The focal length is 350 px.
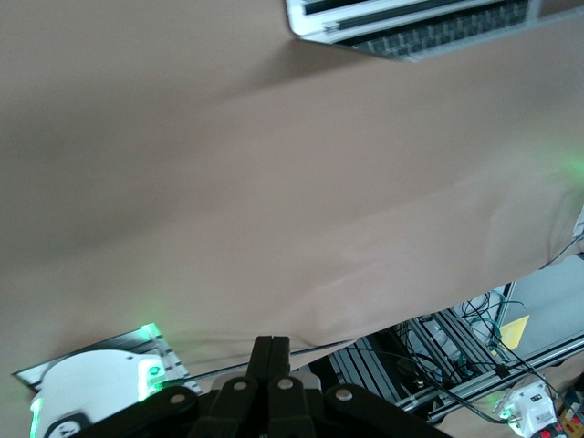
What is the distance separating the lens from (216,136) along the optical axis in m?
0.391

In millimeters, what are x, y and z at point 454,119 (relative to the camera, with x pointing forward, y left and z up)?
(483, -220, 143)

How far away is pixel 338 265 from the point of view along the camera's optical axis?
57.2 centimetres

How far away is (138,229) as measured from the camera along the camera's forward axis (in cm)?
42.4

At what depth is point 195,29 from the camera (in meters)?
0.328

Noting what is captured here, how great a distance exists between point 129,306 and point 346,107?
1.276 feet

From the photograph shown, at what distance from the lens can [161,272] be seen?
1.540 ft

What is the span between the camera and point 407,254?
2.016ft

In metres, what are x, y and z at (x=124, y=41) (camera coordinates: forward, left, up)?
(0.315, 0.153, 0.163)

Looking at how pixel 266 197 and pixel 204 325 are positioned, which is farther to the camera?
pixel 204 325

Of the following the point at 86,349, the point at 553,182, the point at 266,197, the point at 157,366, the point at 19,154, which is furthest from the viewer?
the point at 553,182

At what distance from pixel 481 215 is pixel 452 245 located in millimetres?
72

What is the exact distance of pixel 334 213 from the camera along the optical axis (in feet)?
1.667

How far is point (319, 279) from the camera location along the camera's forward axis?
0.578 metres

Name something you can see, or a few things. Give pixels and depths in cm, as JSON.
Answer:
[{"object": "laptop", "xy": [411, 23], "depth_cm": 38.6}]

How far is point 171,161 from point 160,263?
0.145 meters

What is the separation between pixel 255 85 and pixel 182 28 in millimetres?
86

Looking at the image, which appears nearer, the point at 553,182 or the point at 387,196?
the point at 387,196
